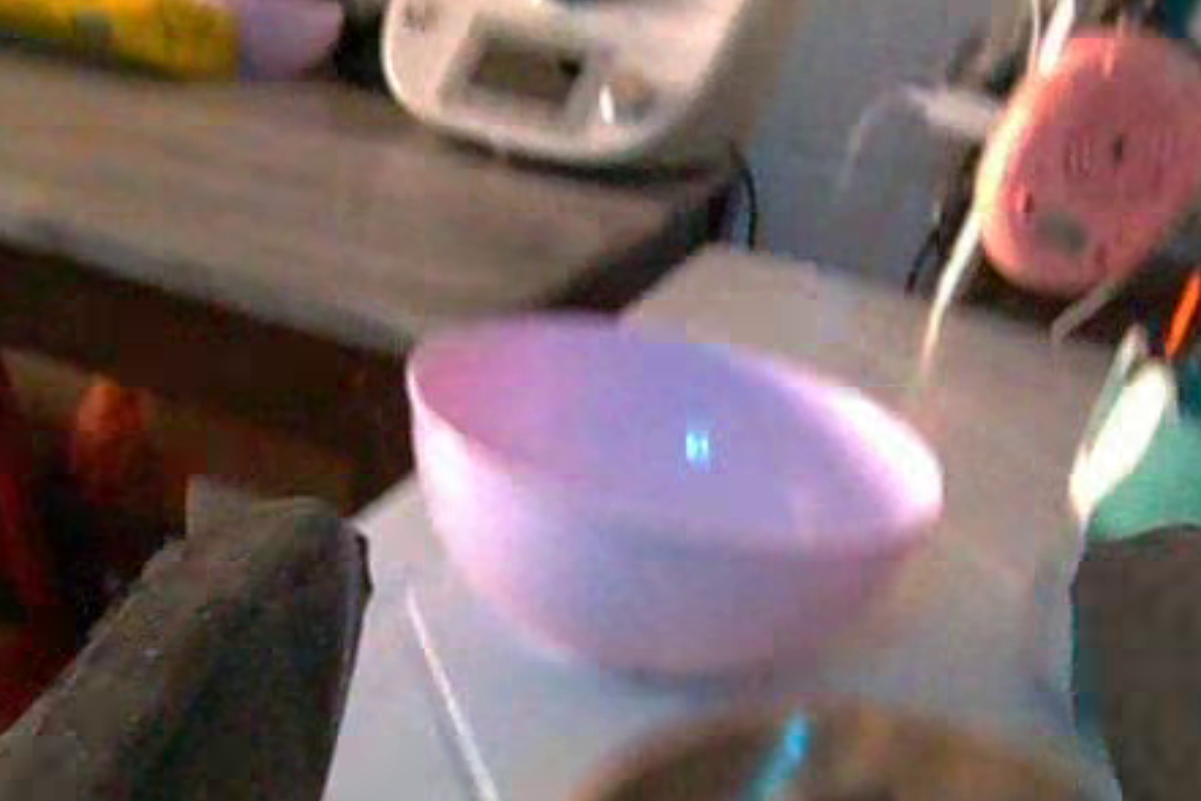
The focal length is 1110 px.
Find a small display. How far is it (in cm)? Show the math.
Pixel: (518, 69)
Edges: (476, 60), (577, 85)
Span in pixels = sqrt((577 - 476)^2 + (85 - 60)^2) = 104 px
Physical span ≈ 8.5 cm
Distance from the camera = focal length * physical span / span in pixels = 1110 * 8.5 / 104 = 90.7 cm
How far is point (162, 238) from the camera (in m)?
0.564
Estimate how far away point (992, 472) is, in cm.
50.0
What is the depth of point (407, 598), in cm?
30.6
